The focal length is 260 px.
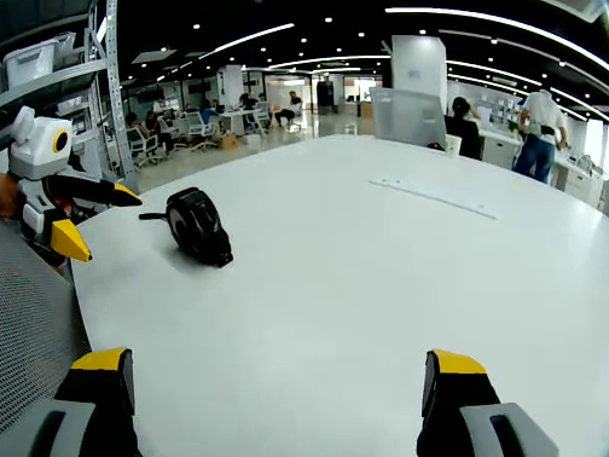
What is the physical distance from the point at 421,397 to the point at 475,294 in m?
0.15

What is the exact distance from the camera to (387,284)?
0.872 feet

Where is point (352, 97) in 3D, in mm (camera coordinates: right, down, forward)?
(1076, -2804, 4931)

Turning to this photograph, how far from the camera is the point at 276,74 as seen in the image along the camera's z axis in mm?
4976

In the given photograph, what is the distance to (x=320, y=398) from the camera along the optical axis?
6.25 inches

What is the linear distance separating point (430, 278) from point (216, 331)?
238mm

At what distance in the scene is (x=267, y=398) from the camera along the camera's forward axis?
158 mm

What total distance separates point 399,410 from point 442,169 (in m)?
0.67

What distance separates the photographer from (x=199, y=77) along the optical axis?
482.7 centimetres

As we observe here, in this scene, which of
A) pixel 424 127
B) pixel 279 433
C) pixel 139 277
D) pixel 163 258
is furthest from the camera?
pixel 424 127

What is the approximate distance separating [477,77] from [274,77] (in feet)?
16.05

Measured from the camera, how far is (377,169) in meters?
0.62

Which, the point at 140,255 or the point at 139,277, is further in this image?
the point at 140,255

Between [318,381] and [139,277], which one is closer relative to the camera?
[318,381]

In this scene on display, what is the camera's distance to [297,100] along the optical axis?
486.0cm

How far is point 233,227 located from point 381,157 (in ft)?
1.77

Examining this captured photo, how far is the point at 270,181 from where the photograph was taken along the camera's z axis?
0.56 metres

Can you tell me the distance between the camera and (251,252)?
1.068 ft

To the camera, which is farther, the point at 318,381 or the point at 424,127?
the point at 424,127

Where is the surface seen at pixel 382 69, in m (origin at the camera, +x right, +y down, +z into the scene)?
(1.736, -3.357, 4.517)

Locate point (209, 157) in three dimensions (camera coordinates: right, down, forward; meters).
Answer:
(-1.540, -1.165, 3.875)

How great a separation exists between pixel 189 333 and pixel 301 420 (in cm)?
13.1

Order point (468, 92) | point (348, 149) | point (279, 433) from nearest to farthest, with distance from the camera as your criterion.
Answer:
point (279, 433), point (348, 149), point (468, 92)
